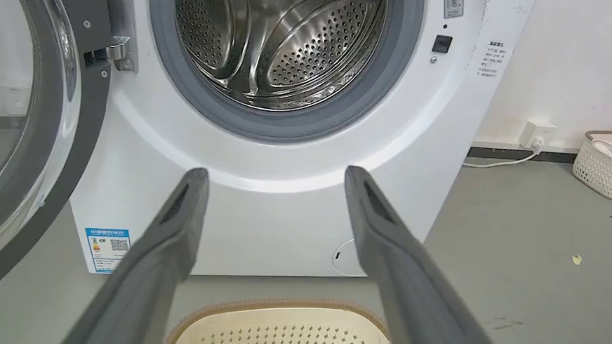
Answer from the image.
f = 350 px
pixel (591, 153) compared to pixel (214, 328), nearer:
Pixel (214, 328)
far object pixel (92, 108) vs pixel (351, 123):
Pixel (351, 123)
camera depth of pixel (253, 217):
55.5 cm
more remote of pixel (554, 279) and pixel (95, 217):
Pixel (554, 279)
pixel (351, 123) to pixel (214, 328) straight line:
34.0 cm
